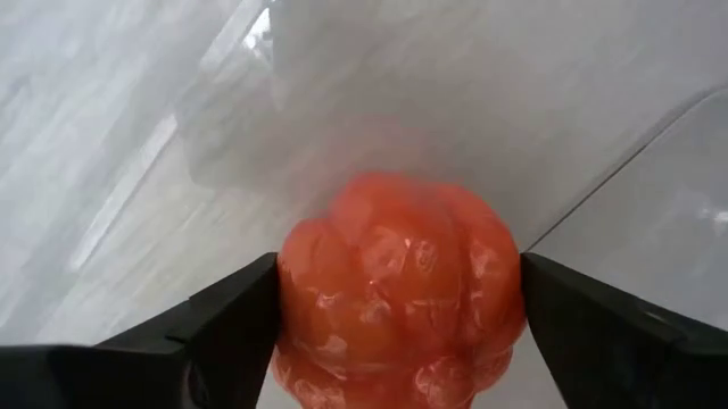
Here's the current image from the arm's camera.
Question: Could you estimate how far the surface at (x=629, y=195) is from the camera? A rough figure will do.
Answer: About 14 cm from the camera.

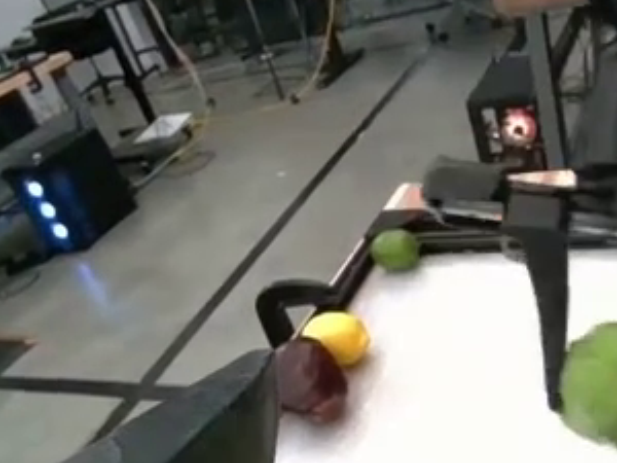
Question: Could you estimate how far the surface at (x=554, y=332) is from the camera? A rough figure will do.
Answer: About 26 cm from the camera.

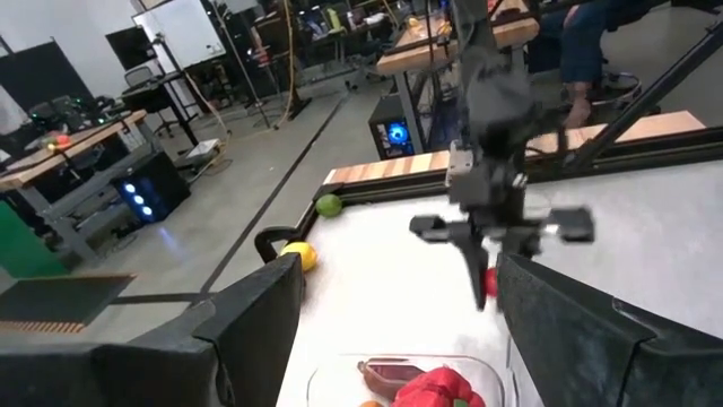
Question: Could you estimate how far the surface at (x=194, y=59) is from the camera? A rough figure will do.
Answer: About 481 cm from the camera.

